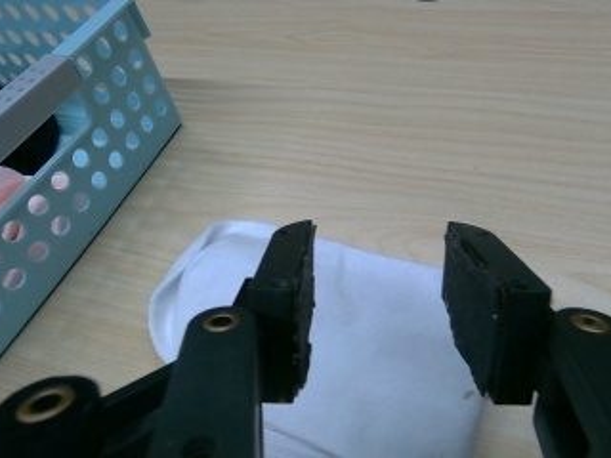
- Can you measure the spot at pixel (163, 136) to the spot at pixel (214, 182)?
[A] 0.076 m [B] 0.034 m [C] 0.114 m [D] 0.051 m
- [D]
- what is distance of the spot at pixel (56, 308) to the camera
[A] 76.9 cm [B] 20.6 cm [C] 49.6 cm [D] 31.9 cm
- [B]
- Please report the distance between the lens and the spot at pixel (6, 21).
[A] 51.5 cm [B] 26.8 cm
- [B]
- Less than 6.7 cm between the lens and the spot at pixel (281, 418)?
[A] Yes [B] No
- [B]
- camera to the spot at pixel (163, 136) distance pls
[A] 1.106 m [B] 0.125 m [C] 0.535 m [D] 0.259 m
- [D]
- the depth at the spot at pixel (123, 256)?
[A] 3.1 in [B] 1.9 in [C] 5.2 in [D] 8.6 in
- [D]
